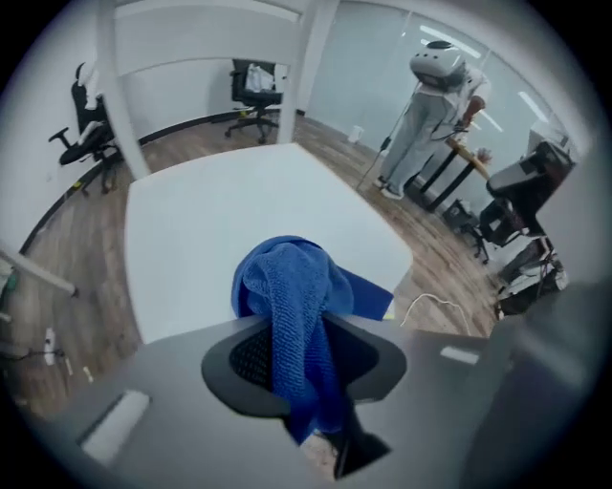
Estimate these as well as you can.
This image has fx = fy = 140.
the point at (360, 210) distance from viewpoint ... 25.6 cm.
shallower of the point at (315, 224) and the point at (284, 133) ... The point at (315, 224).
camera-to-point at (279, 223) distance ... 20.0 cm.
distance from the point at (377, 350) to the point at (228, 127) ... 208.2 cm.
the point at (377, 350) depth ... 5.6 cm.
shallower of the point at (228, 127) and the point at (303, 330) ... The point at (303, 330).
